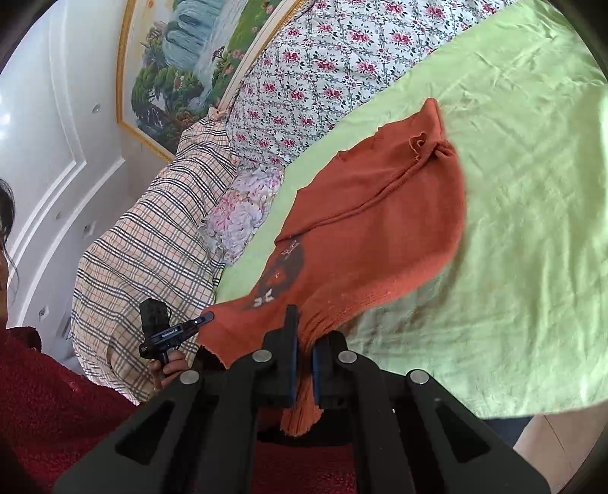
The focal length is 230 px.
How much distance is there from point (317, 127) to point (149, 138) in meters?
1.53

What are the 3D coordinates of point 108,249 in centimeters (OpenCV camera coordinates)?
(-71.8, -1.3, 65.7)

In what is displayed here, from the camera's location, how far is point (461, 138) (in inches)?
9.05

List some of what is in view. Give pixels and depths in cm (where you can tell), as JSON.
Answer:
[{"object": "sheet", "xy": [513, 189]}, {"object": "floral quilt", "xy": [322, 75], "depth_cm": 56.5}, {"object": "sweater", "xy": [380, 228]}, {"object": "plaid pillow", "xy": [151, 246], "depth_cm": 73.8}, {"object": "framed landscape painting", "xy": [178, 71], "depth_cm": 88.3}]

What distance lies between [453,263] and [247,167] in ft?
3.36

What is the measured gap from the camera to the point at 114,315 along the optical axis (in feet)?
1.71

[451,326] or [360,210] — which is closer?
[451,326]

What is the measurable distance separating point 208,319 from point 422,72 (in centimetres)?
73.7

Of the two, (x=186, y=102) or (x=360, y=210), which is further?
(x=186, y=102)

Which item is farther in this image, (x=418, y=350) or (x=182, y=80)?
(x=182, y=80)

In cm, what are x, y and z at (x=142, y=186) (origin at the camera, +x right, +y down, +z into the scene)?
(-181.2, -75.7, 215.3)

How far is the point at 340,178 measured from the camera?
0.48 m

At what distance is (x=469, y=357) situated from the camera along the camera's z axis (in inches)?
4.43

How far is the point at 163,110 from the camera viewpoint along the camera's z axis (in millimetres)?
1155

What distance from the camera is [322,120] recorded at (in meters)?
0.71

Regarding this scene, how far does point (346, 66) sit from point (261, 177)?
23.53 inches

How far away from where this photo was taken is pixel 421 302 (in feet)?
0.53

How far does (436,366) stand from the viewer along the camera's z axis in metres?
0.13
